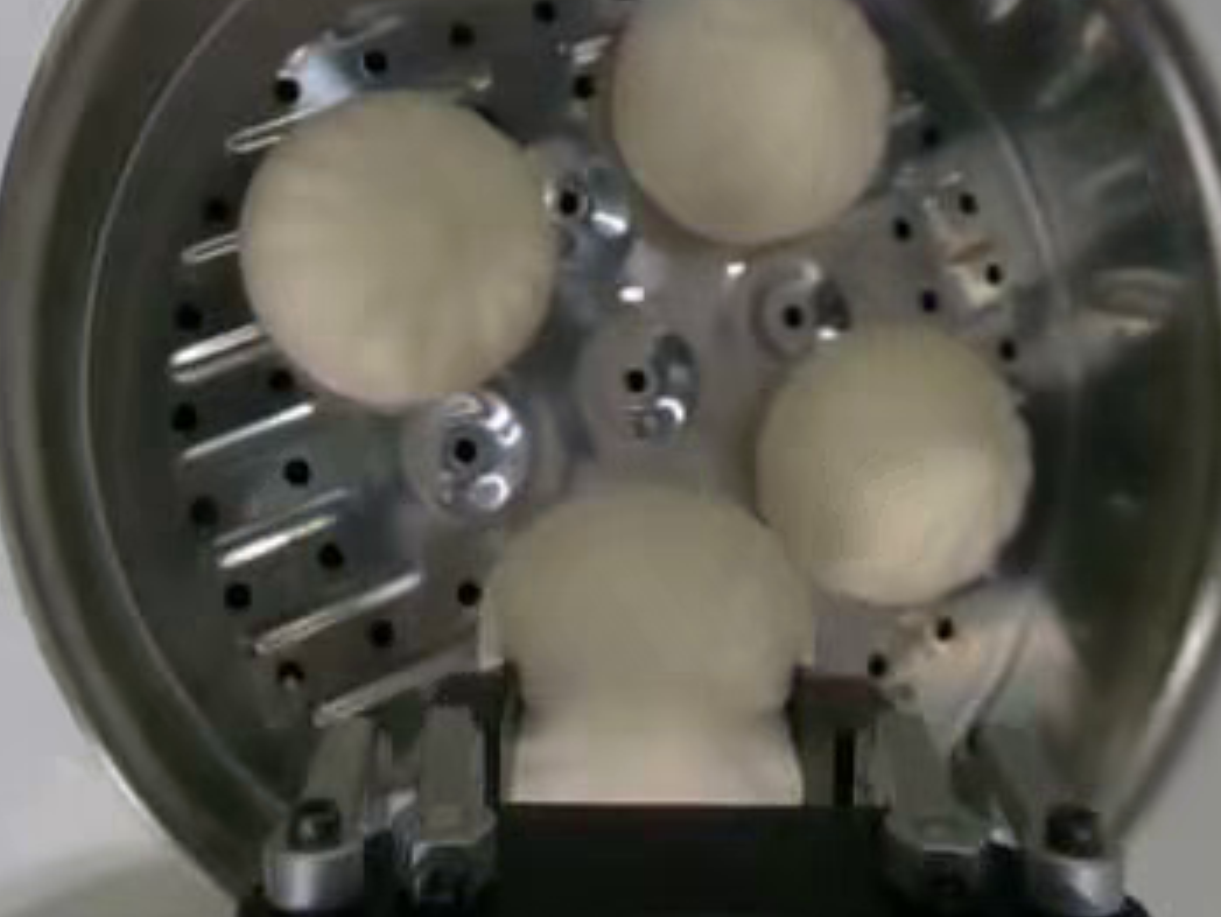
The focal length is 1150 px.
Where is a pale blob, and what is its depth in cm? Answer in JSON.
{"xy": [397, 260], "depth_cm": 25.3}
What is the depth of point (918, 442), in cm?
28.5
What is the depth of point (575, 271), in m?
0.311
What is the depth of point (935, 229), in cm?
33.1
